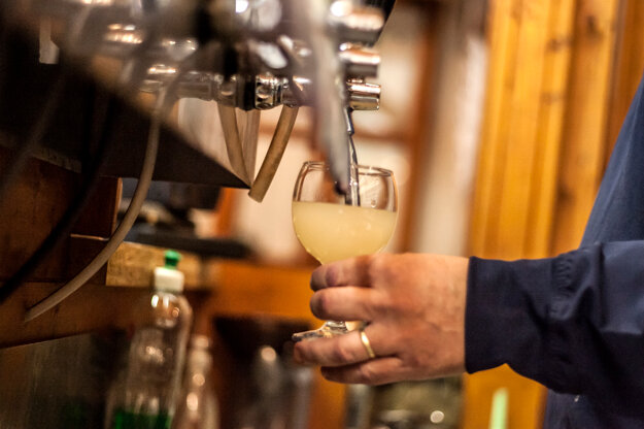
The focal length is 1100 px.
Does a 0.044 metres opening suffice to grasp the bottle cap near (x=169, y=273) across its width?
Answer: yes
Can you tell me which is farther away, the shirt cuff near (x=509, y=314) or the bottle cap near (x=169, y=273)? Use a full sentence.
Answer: From the camera's viewpoint, the farther of the shirt cuff near (x=509, y=314) and the bottle cap near (x=169, y=273) is the bottle cap.
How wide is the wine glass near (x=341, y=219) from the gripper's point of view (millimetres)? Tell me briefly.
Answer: The wine glass near (x=341, y=219) has a width of 87 millimetres.
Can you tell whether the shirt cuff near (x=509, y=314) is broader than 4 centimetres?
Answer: yes
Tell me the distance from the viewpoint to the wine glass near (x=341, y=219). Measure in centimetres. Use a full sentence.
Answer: The wine glass near (x=341, y=219) is at a depth of 91.0 centimetres.
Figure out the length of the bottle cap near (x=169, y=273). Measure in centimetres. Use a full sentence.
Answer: The real-world length of the bottle cap near (x=169, y=273) comes to approximately 4.5 centimetres.
